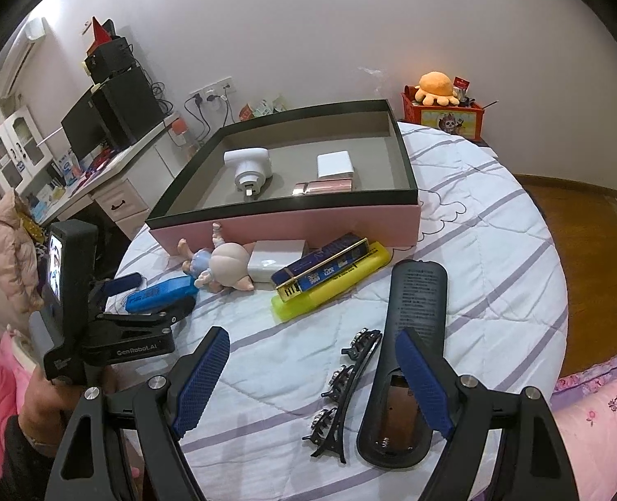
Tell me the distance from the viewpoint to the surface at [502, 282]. About 16.2 cm.
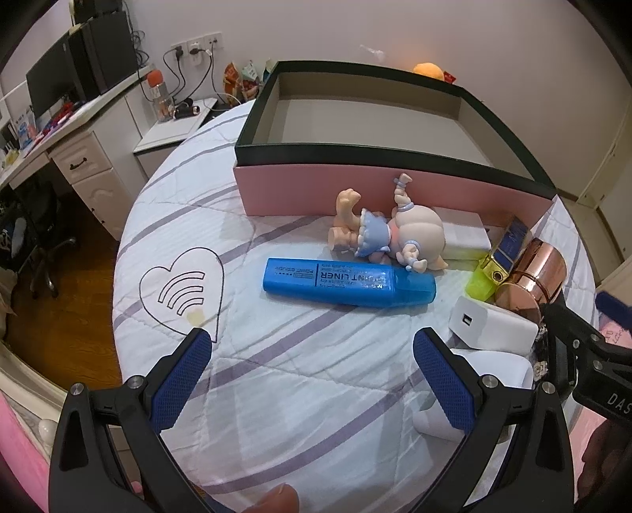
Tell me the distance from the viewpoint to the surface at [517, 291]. About 11.6 cm.
